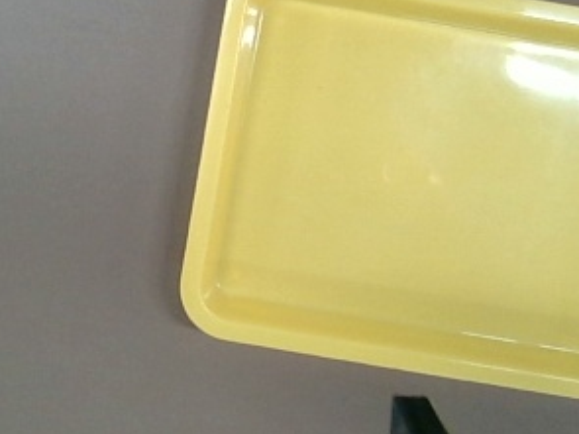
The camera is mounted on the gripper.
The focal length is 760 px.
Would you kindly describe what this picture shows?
The picture shows part of a shiny, empty yellow tray with a raised rim on a plain grey surface, with a small dark shape at the bottom edge that is probably part of the gripper.
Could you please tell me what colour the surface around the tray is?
The surface around the tray is grey.
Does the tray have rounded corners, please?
Yes, the tray's visible corner is rounded.
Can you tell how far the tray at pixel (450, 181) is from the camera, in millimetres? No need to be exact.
About 553 millimetres
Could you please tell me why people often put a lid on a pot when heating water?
A lid keeps heat and steam in, so the water boils sooner.
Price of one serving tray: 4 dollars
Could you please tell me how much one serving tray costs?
One serving tray costs 4 dollars.
